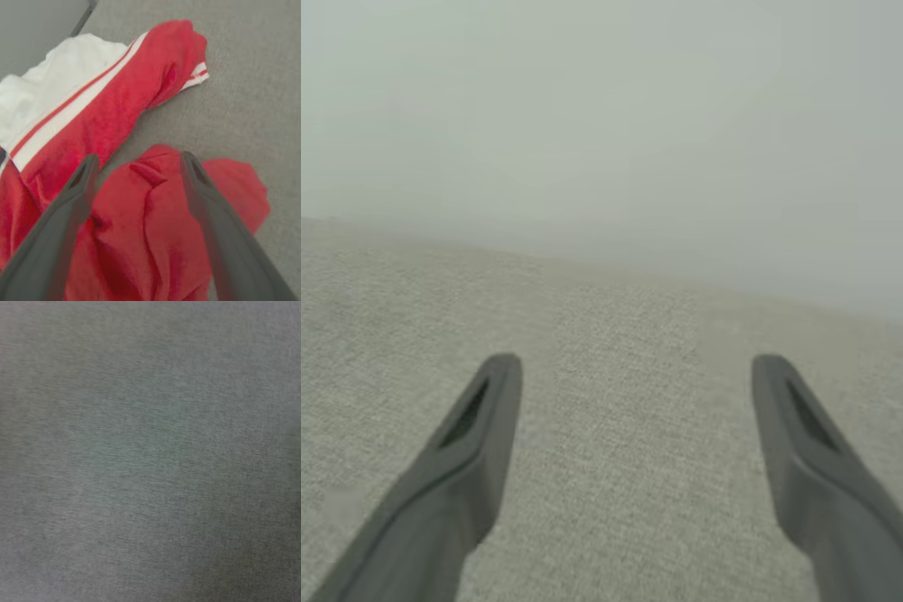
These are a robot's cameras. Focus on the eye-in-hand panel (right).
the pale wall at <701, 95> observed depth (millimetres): 435
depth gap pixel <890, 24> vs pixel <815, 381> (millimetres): 111
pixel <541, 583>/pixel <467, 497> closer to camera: pixel <467, 497>
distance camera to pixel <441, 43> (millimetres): 518
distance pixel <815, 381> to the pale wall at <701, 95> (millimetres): 265
